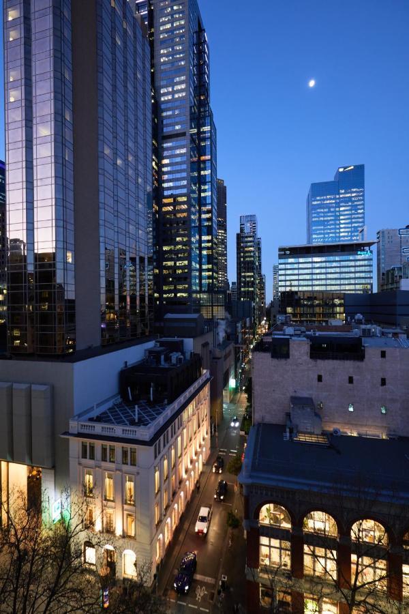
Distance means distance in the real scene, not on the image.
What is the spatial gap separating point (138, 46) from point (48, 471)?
268 feet

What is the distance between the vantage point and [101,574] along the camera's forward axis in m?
30.8

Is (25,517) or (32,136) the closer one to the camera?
(25,517)

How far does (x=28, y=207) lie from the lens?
143ft

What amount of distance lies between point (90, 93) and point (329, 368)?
181 ft

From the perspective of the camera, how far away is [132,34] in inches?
2469

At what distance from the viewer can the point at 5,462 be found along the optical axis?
130 feet

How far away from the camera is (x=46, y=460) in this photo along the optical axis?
36500 mm

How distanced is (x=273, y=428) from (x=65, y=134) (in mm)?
50414

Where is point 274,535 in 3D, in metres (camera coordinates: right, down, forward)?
(6.01, 19.61, 25.95)

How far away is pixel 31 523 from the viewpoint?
2622 centimetres

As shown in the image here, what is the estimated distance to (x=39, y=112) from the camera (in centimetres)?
4366

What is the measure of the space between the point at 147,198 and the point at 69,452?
179ft

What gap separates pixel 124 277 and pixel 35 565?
4179cm

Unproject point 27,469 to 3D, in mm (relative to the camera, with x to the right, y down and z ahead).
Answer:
(-23028, 21165, 39281)

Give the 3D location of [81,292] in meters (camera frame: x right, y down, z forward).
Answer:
(-18.90, -2.25, 46.34)

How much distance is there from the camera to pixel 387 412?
36594 millimetres

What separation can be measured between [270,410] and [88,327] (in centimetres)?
2954

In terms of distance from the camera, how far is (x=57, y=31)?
143ft

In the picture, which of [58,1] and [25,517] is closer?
[25,517]

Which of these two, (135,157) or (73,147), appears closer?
(73,147)

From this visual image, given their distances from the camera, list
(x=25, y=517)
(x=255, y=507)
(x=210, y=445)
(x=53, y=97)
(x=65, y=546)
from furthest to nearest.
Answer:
(x=210, y=445), (x=53, y=97), (x=25, y=517), (x=255, y=507), (x=65, y=546)

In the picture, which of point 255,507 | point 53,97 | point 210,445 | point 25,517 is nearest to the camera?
point 255,507
